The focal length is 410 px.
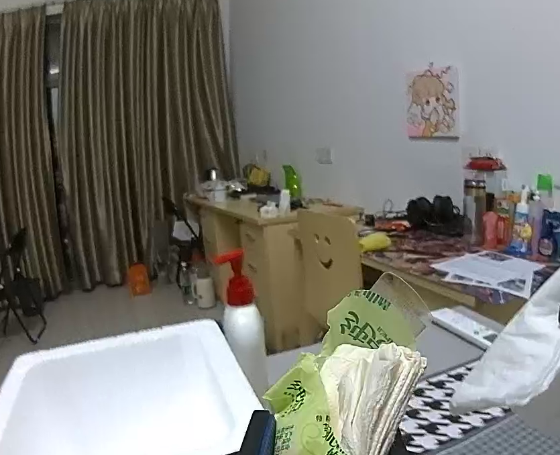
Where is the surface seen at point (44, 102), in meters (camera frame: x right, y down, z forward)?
(-2.092, -1.216, 3.167)

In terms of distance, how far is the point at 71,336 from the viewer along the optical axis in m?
2.47

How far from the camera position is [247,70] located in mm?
3414

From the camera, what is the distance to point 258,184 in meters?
3.10

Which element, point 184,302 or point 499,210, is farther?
point 184,302

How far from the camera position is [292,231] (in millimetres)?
1905

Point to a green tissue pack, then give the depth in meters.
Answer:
(342, 451), 0.087 meters

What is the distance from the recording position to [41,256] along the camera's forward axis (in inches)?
129.21

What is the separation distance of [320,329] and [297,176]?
142.5 centimetres

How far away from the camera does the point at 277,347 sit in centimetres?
201.7

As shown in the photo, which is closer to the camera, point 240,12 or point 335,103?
point 335,103

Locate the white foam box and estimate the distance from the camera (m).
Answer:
(104, 418), 0.287 m

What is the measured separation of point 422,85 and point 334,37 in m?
0.80

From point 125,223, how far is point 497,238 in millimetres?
3194

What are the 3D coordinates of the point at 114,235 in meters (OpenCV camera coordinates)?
(-1.484, 0.017, 3.518)

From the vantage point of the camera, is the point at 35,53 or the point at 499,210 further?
the point at 35,53

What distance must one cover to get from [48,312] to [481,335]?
3.31m

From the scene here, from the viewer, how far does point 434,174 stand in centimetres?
162.8

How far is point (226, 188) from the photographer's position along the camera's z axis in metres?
3.00
